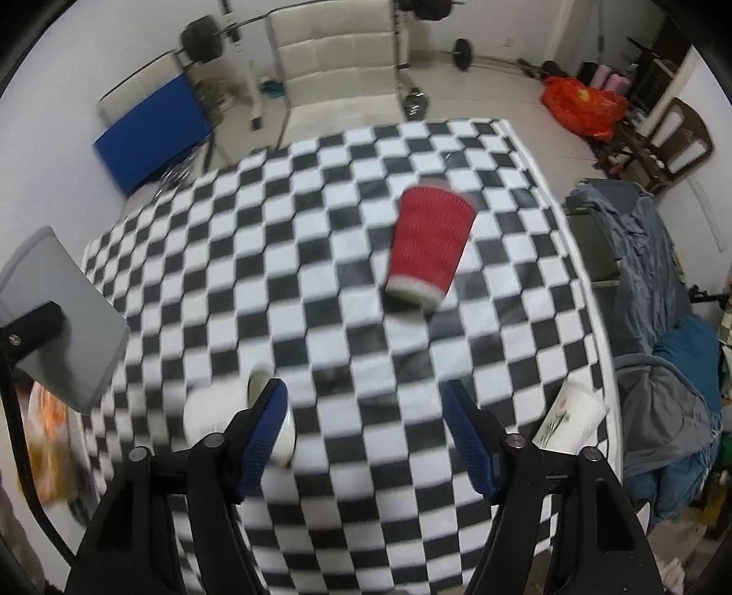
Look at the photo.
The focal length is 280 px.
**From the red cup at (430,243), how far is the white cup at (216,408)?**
9.8 inches

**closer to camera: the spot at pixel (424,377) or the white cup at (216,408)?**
The white cup at (216,408)

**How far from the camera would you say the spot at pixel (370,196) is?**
14.0 inches

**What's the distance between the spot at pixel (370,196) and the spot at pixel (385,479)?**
13.8 inches

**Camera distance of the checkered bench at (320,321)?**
12.6 inches

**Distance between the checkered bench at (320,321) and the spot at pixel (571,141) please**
84.8 inches

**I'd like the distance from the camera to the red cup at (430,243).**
10.3 inches

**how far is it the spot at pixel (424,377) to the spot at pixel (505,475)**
9.5 inches

